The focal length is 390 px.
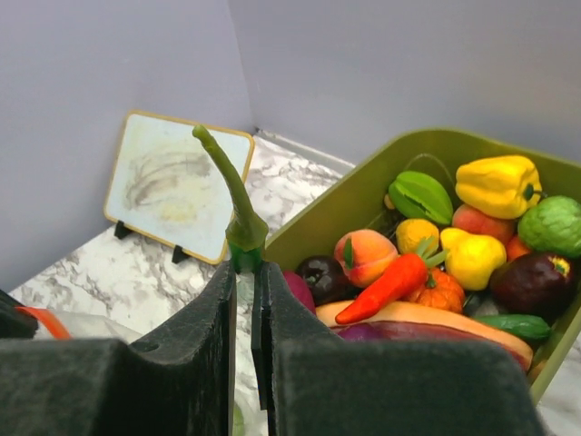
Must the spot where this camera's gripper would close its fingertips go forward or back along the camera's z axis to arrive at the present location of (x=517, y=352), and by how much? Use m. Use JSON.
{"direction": "forward", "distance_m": 0.249}

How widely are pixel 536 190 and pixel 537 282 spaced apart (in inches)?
4.68

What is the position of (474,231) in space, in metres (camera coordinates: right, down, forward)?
(0.239, 0.017, 0.527)

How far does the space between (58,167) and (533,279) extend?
72.7cm

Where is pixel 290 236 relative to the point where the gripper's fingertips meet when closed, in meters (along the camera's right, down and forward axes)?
(0.015, 0.002, 0.311)

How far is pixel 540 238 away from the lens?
1.507 ft

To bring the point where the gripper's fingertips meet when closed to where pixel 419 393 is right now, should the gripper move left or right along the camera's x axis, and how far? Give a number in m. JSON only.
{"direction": "right", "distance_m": 0.026}

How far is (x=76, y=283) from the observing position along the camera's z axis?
2.137 feet

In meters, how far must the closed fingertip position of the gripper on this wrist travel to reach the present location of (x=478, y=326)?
0.35

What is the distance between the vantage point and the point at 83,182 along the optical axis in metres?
0.71

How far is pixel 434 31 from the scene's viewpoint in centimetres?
54.0

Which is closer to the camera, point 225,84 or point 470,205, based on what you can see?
point 470,205

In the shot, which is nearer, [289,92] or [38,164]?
[38,164]

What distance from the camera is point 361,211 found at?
55.6cm

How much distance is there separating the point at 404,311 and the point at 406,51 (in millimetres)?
379

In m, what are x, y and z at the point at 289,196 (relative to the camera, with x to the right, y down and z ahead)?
(-0.004, -0.041, 0.753)

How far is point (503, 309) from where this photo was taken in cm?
46.6

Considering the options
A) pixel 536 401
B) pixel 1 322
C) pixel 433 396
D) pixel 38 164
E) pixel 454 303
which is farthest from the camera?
pixel 38 164

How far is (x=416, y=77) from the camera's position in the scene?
0.60 meters

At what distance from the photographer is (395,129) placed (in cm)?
68.2

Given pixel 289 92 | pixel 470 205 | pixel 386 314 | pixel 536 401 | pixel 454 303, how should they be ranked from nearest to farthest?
pixel 536 401
pixel 386 314
pixel 454 303
pixel 470 205
pixel 289 92

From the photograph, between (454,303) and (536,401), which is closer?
(536,401)

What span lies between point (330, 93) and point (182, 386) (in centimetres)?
74.3

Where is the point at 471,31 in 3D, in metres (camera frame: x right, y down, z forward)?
(0.228, -0.236, 0.509)

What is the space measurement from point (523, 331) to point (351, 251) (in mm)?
196

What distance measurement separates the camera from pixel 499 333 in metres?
0.41

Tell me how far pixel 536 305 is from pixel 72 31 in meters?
0.75
